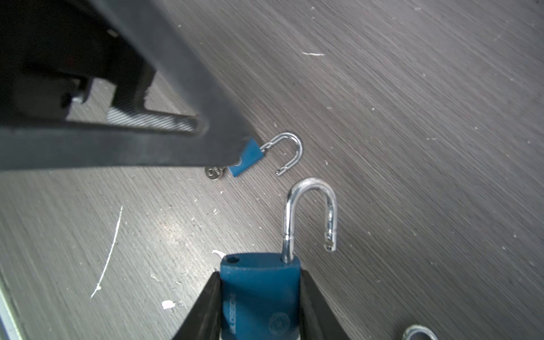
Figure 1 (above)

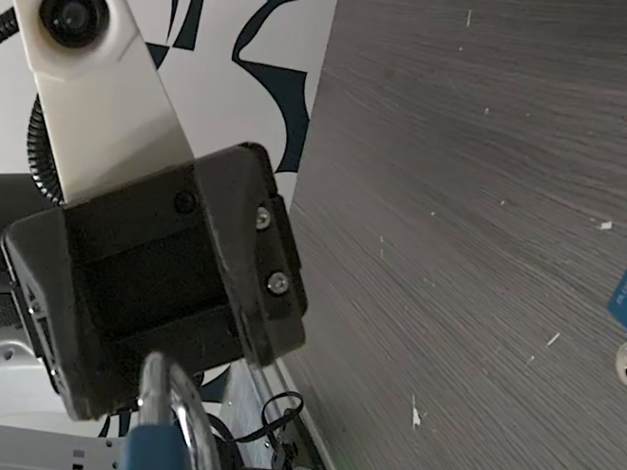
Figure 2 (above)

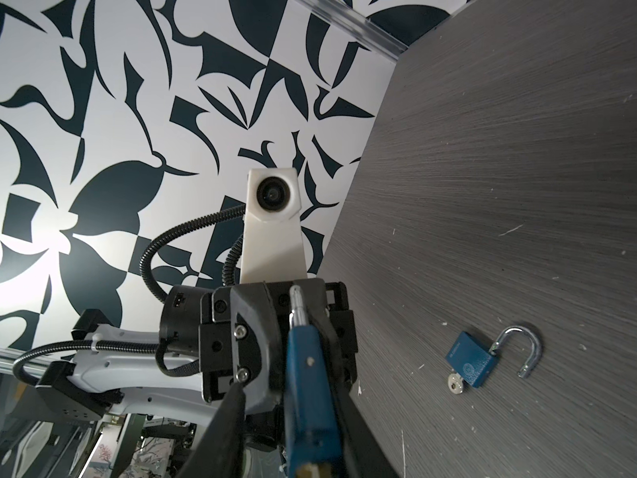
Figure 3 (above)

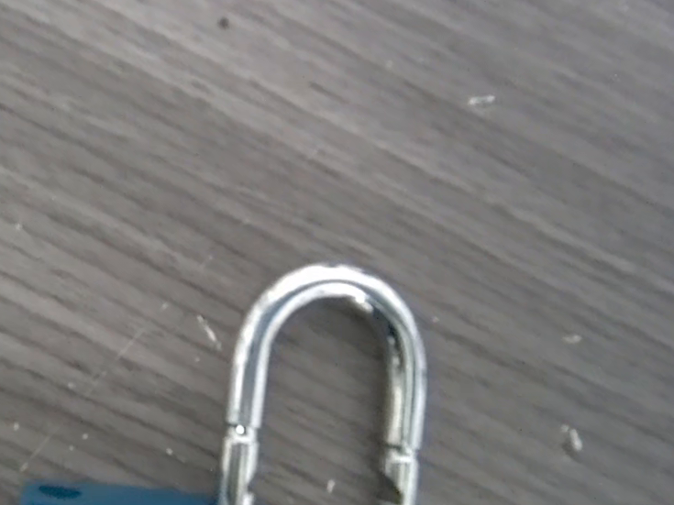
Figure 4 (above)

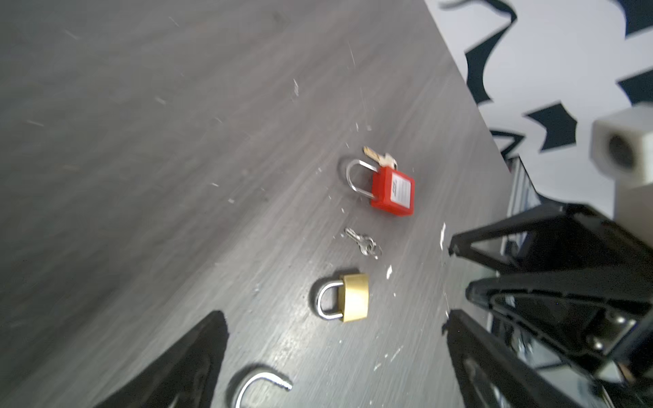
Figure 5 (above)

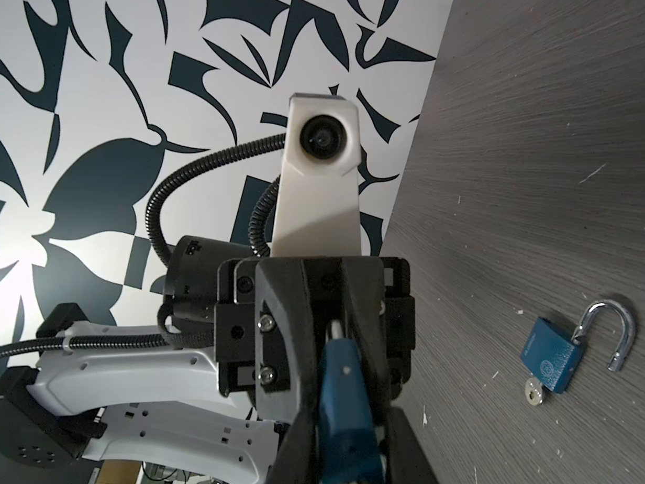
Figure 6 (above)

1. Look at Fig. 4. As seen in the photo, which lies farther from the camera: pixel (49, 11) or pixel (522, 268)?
pixel (522, 268)
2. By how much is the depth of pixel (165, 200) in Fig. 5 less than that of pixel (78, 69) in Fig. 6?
504 mm
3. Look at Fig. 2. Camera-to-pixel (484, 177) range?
418 mm
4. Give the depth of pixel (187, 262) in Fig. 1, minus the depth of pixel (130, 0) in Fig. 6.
-452 mm
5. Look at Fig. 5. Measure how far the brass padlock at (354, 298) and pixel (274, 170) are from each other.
121 mm
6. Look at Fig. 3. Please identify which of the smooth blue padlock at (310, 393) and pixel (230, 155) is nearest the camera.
the smooth blue padlock at (310, 393)
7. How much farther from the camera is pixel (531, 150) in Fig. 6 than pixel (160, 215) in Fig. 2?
112 mm
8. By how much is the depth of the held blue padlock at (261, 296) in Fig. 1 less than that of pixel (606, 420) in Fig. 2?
235 mm
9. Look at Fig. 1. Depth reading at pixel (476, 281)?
157 mm
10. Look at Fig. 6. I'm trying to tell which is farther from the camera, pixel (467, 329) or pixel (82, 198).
pixel (82, 198)
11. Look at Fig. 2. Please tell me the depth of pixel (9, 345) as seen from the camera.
337 mm
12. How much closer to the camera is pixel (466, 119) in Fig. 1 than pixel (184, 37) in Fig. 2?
514 mm
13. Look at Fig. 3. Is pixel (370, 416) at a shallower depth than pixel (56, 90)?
yes
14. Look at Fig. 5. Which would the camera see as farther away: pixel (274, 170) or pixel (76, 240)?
pixel (274, 170)
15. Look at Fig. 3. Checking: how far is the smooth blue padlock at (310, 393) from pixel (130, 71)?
748 mm
